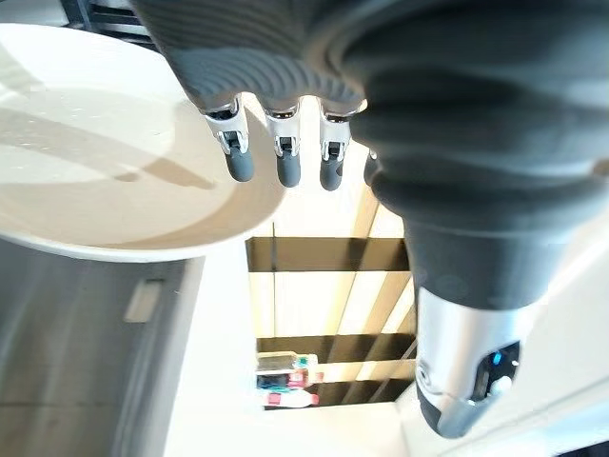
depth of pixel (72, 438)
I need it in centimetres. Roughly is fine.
Around 21 centimetres.
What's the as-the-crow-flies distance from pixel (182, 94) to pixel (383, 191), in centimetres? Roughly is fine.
Approximately 24 centimetres.
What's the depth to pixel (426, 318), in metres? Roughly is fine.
Estimated at 0.08 metres.
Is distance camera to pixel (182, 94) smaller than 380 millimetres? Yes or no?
yes
